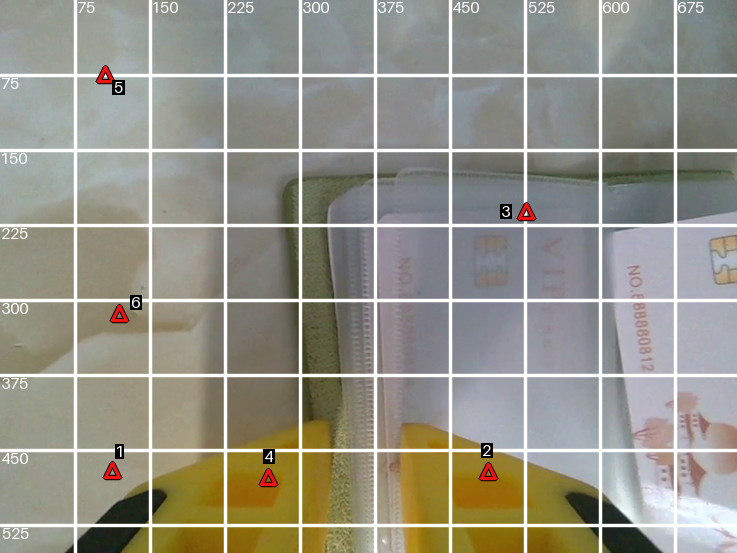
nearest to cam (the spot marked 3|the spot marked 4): The spot marked 4
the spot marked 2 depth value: 7.1 centimetres
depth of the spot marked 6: 8.2 centimetres
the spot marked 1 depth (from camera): 8.1 centimetres
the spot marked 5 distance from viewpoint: 8.1 centimetres
